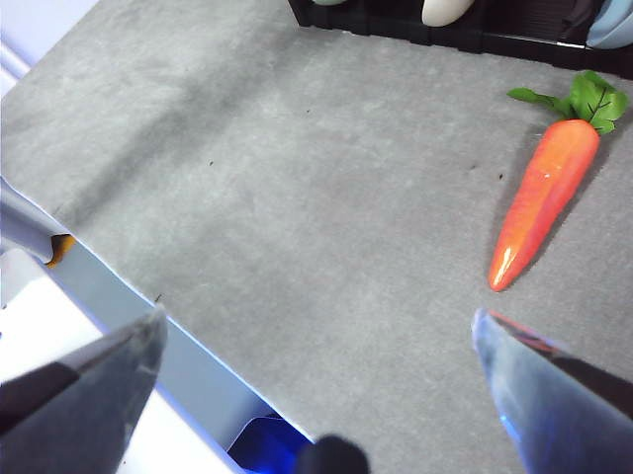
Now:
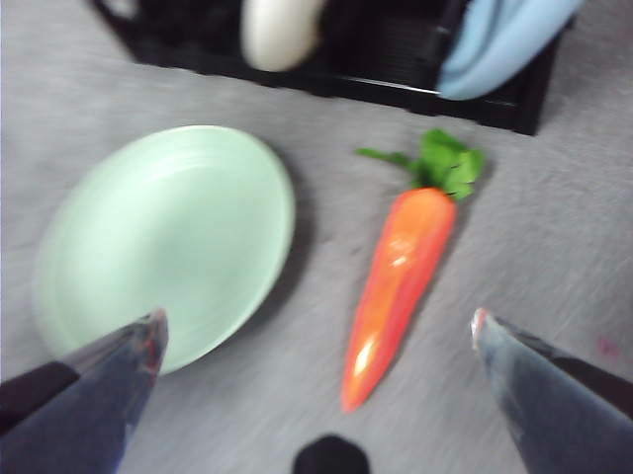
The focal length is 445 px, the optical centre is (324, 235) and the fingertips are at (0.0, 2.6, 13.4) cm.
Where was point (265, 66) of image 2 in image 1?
[428, 19]
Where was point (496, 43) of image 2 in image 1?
out of view
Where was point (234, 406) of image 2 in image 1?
[390, 285]
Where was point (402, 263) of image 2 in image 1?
[550, 181]
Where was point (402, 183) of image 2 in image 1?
[545, 123]
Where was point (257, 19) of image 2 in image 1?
out of view
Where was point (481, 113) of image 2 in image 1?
[623, 67]
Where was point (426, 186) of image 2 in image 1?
[576, 118]
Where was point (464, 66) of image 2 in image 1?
[612, 25]
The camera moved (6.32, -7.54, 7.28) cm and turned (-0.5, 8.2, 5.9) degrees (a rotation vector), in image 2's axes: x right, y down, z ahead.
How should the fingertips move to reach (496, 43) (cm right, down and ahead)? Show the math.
Match in image 1: out of view, so can't triangulate
Estimated depth ≈ 23.9 cm
Right of the camera ≈ 9.1 cm
Down from the camera ≈ -10.2 cm
From the fingertips = (right, down, depth) - fingertips = (9.1, -10.2, 23.9) - (0.0, 2.6, 13.4) = (9.1, -12.8, 10.5) cm
Would closing now pinch that exact spot? no
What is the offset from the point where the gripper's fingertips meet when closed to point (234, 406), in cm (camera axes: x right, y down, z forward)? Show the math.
Match in image 1: (390, 285)
Lens distortion: small
With the camera's turn undone = (390, 285) rotated by (0.5, -8.2, -5.9) degrees = (330, 277)
Disparity in y = 277 - 406 = -129 px
Pixels from centre = 277 - 235 = 42 px
Depth = (focal length · move down - pixels from centre · move ahead) / disparity = (445 · (-7.54) - 42 · 7.28) / (-129) = (-3355.3 - 305.76) / (-129) = -3661.06 / (-129) = 28.4 cm
Right of the camera = (x - centre x) · depth / focal length = (234 - 324) · 28.4 / 445 = -5.7 cm
Down from the camera = (y - centre y) · depth / focal length = (406 - 235) · 28.4 / 445 = 10.9 cm
From the fingertips = (right, down, depth) - fingertips = (-5.7, 10.9, 28.4) - (0.0, 2.6, 13.4) = (-5.7, 8.3, 15.0) cm
Would closing now pinch that exact spot? no
